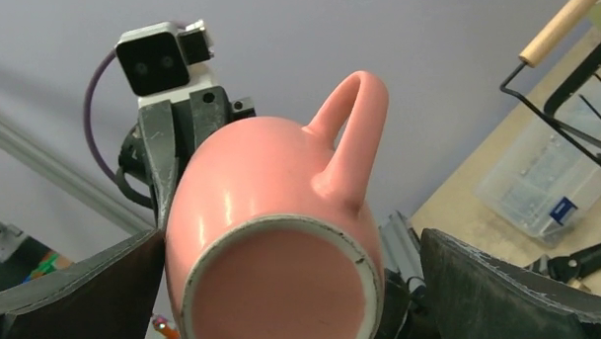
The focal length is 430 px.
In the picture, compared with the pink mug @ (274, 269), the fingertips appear higher.
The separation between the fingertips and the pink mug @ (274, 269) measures 35 mm.
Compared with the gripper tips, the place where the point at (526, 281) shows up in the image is lower.
